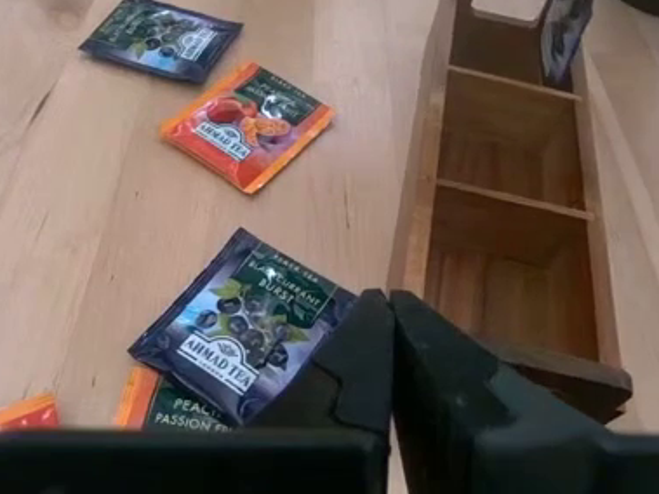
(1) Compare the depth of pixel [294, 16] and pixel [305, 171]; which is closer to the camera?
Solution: pixel [305, 171]
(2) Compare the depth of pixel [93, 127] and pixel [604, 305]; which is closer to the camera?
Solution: pixel [604, 305]
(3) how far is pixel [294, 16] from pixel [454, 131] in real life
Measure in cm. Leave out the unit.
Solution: 14.0
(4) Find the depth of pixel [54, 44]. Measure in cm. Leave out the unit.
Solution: 32.8
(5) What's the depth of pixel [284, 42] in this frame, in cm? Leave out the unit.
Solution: 35.3
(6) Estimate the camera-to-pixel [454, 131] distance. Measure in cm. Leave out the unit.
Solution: 31.0
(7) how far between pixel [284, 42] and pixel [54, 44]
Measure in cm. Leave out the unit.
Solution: 13.6
